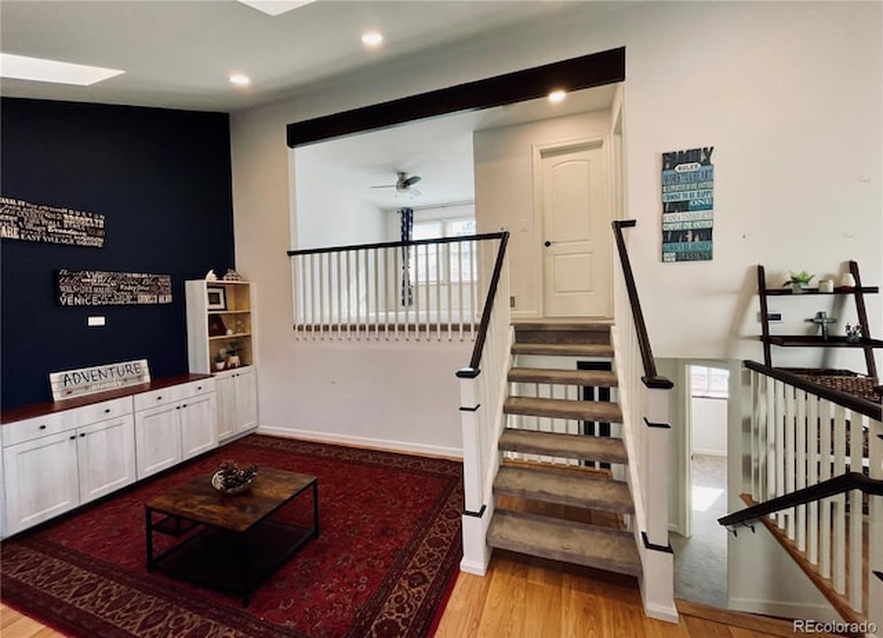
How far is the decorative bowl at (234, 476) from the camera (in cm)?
232.8
